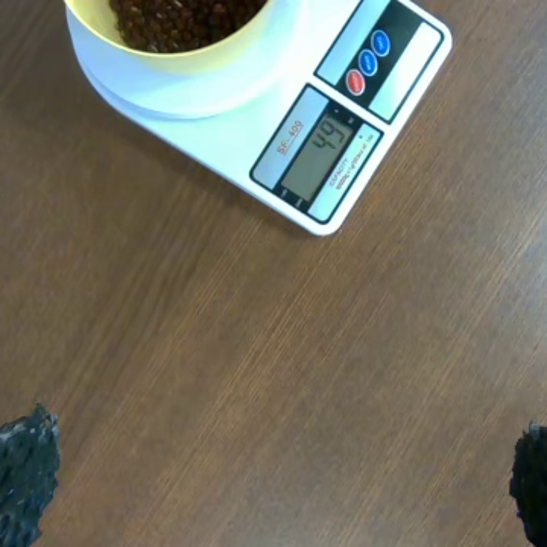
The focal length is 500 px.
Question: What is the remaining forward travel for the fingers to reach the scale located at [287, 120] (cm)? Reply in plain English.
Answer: The remaining forward travel before the fingers are even with the scale is 23.3 centimetres.

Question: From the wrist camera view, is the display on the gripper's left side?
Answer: no

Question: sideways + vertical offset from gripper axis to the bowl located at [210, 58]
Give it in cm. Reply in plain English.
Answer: To line the gripper up with the bowl located at [210, 58] in its own frame, it should move 4.2 centimetres left and 6.1 centimetres up.

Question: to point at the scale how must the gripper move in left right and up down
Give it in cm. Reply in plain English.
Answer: Lining up the fingers on the scale means moving them 0.3 centimetres left and 2.5 centimetres up.

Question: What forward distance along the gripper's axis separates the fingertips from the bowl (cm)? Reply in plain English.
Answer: Along where the gripper points, the separation between its tips and the bowl is 20.1 centimetres.

